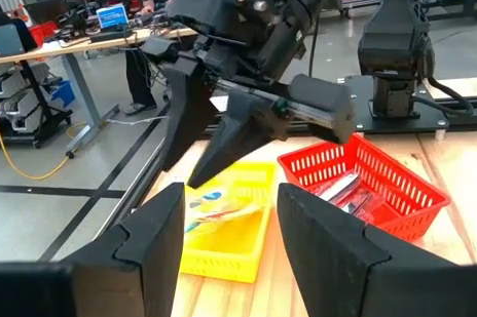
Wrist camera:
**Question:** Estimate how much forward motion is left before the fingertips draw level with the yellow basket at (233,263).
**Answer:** approx. 161 millimetres

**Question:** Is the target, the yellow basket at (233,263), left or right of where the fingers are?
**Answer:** right

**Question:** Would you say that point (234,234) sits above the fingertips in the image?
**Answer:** no

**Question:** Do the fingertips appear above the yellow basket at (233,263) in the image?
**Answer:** yes

